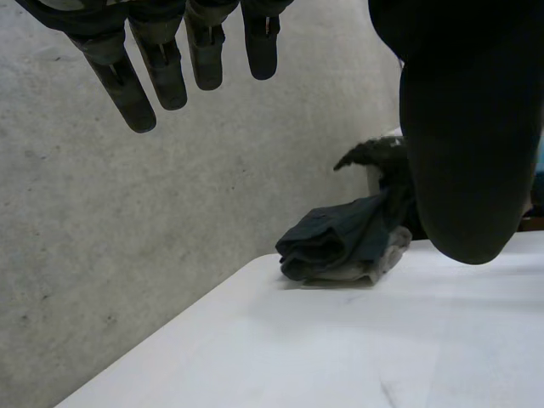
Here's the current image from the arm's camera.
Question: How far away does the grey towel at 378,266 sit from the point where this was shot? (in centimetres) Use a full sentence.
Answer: Relative to the camera, the grey towel at 378,266 sits at a depth of 58.0 centimetres.

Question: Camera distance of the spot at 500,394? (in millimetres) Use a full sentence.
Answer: The range from the camera to the spot at 500,394 is 306 millimetres.

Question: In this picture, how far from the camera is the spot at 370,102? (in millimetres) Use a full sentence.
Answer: Along the camera's viewing axis, the spot at 370,102 is 1864 millimetres out.

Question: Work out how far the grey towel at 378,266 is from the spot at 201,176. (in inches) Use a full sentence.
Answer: distance from the grey towel at 378,266 to the spot at 201,176 is roughly 19.3 inches

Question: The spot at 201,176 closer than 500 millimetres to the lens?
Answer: No

